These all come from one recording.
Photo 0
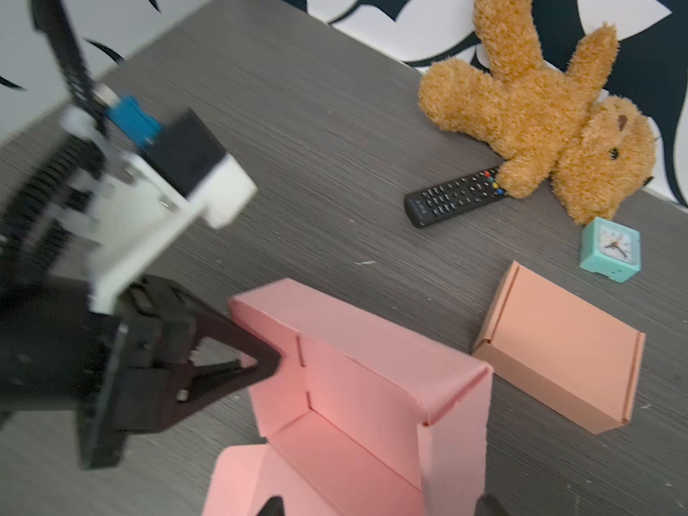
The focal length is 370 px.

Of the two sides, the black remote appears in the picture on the right.
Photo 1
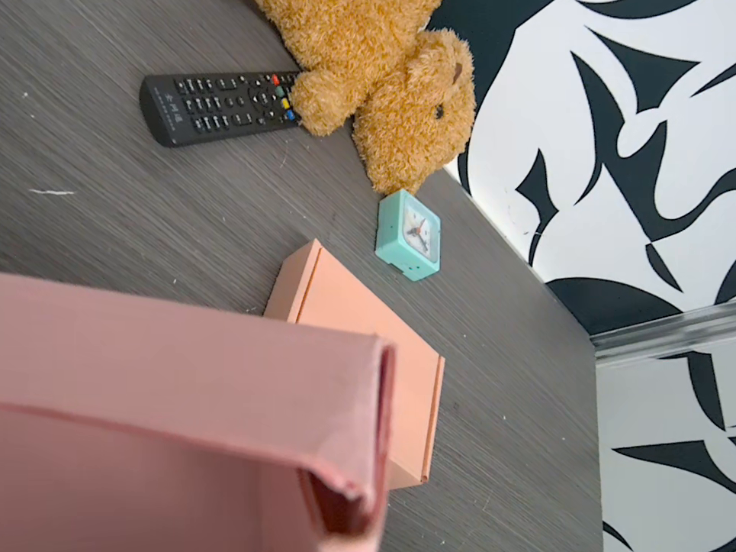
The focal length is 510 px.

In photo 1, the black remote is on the left.
